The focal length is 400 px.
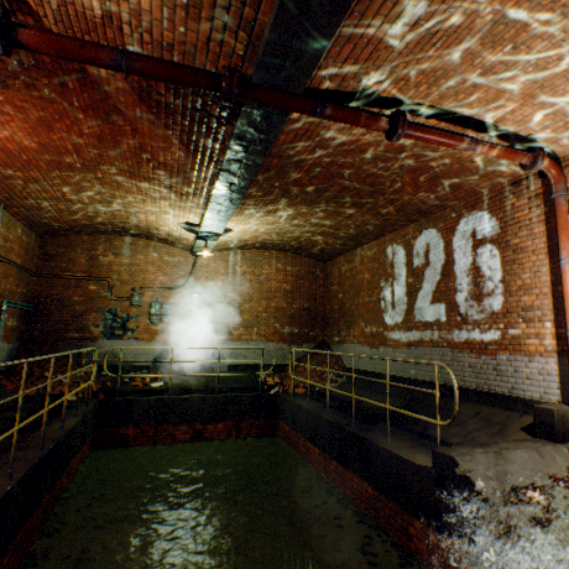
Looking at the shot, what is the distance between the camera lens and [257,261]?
14537mm

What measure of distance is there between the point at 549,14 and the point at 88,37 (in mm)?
4774

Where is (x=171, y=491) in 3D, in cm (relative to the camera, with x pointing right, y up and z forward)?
(-284, -531, 1090)

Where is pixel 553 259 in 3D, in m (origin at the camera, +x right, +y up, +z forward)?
(4.22, 0.40, 5.77)

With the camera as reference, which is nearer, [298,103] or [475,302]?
[298,103]

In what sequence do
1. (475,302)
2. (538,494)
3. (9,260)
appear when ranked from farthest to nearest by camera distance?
(9,260)
(475,302)
(538,494)

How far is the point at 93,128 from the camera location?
638cm

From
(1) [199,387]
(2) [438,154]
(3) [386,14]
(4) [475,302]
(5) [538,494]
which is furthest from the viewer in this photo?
(1) [199,387]

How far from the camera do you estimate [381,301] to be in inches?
427

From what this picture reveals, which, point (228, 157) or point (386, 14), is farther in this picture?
point (228, 157)

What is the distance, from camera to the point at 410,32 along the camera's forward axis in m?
3.72

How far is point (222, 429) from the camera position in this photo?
1139cm

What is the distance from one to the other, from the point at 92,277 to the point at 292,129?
9.87 metres

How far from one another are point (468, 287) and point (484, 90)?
3.97 metres

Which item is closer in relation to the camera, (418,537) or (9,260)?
(418,537)

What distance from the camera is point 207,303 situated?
13.9 m

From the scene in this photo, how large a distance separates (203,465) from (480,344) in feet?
26.1

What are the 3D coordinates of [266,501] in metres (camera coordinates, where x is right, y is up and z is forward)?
(-0.42, -6.02, 11.50)

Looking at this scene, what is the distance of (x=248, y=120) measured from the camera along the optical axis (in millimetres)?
4962

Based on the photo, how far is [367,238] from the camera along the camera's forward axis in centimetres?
1137

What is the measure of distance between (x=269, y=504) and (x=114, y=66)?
37.0 feet

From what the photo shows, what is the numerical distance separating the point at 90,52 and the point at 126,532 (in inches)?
427

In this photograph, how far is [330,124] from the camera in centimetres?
549
